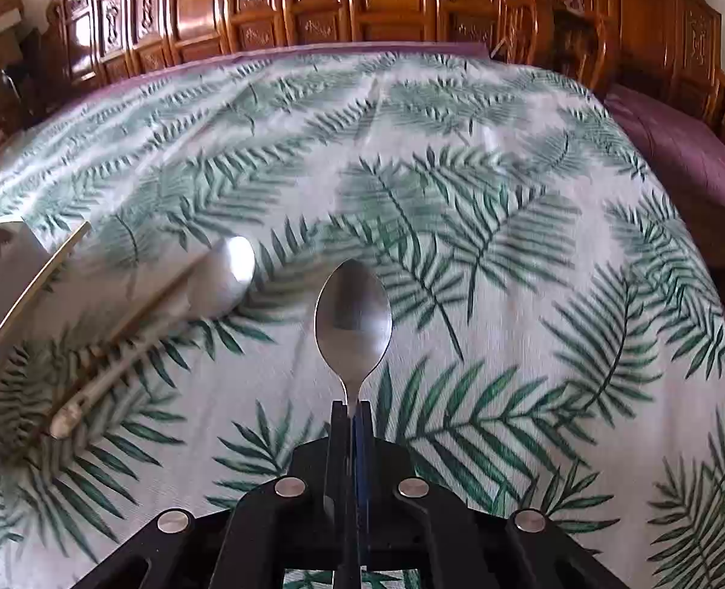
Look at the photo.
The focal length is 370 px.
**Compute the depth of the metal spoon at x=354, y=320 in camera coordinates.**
approx. 141 millimeters

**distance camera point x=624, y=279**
approx. 202 millimeters

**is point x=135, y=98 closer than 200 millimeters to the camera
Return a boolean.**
false

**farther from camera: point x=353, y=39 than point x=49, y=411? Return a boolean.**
true

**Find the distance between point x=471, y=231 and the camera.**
approx. 232 millimeters

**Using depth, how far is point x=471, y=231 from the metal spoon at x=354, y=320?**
approx. 127 millimeters

